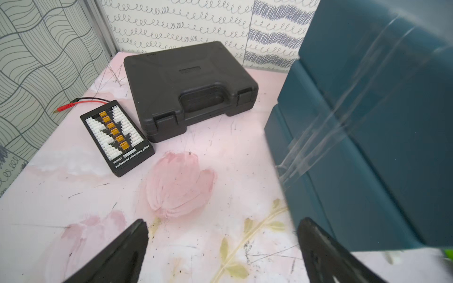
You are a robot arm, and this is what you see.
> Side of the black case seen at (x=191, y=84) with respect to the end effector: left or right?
Left
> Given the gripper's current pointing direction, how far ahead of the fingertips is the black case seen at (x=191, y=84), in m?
0.25 meters
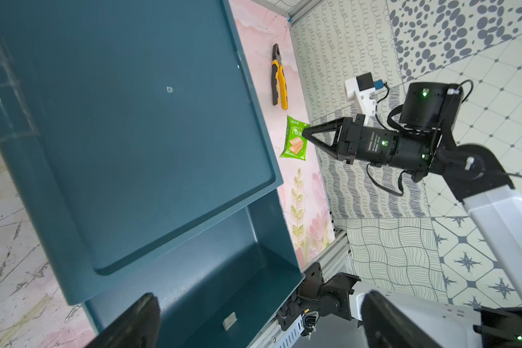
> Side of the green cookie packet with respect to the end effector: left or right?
Right
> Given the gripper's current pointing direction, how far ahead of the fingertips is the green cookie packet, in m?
0.36 meters
